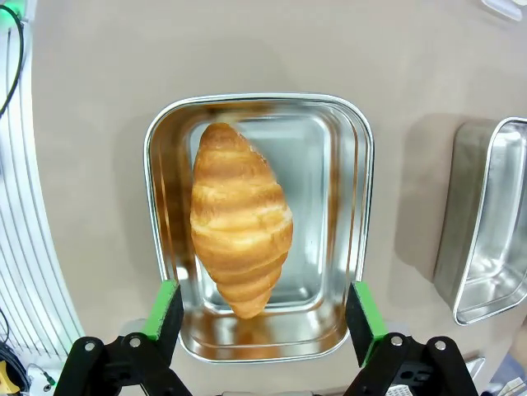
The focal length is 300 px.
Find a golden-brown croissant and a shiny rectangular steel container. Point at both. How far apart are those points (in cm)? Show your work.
Golden-brown croissant: at (240, 219), depth ≈ 17.7 cm
Shiny rectangular steel container: at (317, 165), depth ≈ 21.3 cm
Gap in the image plane ≈ 6.4 cm
Depth gap = 21.3 - 17.7 = 3.6 cm
Distance = √(gap in the image plane² + depth gap²) = √(6.4² + 3.6²) = 7.3 cm
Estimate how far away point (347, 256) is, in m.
0.198
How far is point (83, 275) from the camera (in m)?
0.235
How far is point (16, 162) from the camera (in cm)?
32.6
